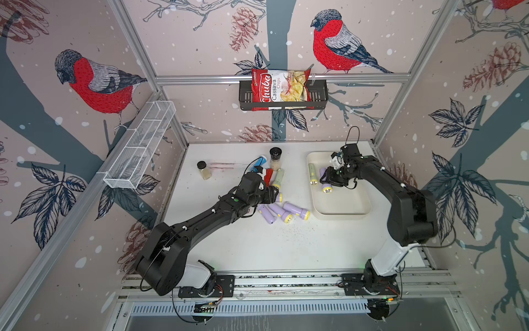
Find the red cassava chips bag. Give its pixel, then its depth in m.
(267, 85), 0.885 m
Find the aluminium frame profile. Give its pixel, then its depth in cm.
(316, 79), 92.1 cm
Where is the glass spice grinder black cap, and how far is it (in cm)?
(275, 152), 102.4 cm
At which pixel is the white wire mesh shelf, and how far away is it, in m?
(125, 171), 0.711 m
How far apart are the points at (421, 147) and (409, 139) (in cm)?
9.0
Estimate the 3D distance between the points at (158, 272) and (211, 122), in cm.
87.1
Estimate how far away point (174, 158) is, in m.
1.180
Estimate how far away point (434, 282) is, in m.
0.762
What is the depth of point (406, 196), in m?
0.492
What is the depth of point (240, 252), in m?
0.825
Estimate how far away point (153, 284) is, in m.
0.416
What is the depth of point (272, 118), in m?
1.165
